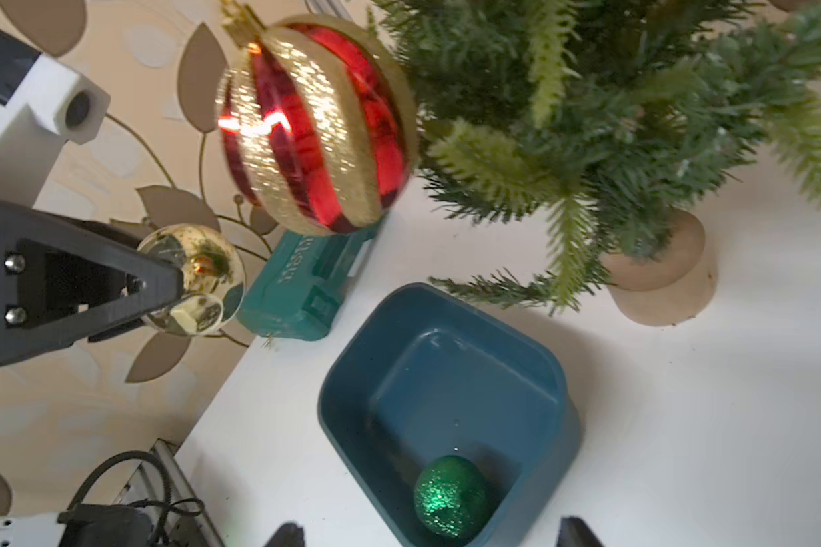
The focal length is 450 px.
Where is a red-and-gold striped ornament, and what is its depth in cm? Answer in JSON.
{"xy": [314, 105], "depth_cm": 15.1}
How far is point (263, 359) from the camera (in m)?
0.687
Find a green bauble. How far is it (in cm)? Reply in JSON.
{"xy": [452, 497], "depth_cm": 32.7}
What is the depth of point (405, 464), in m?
0.420
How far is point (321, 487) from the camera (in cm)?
47.4
